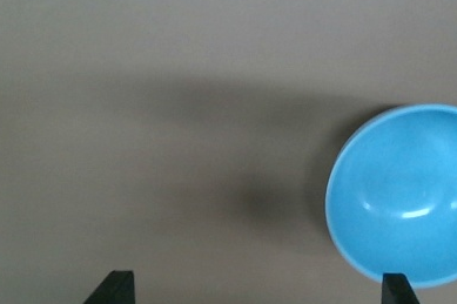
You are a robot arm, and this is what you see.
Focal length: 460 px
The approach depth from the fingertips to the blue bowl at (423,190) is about 19 centimetres.
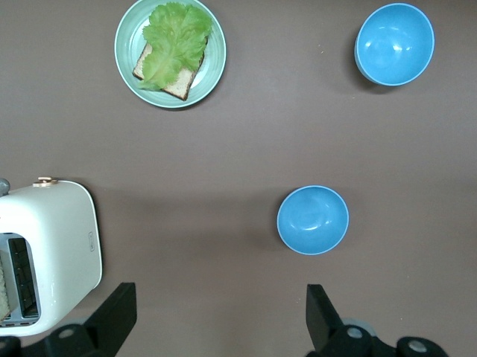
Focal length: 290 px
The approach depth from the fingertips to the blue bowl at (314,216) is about 42 centimetres.
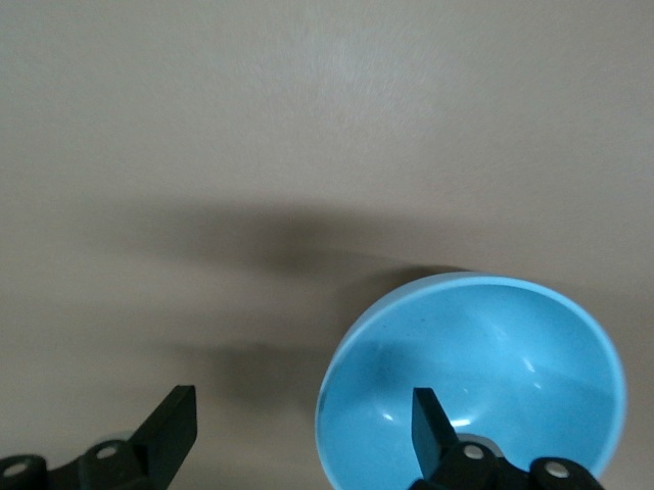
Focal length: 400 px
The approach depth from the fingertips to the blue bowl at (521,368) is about 4 centimetres.
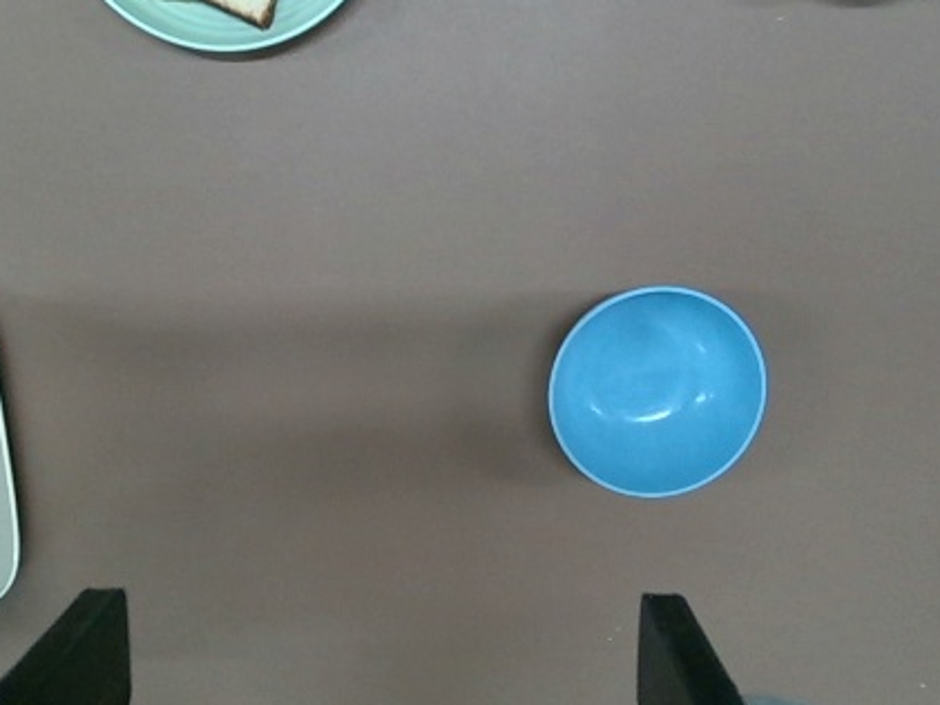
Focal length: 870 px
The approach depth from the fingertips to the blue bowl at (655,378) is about 41 centimetres.
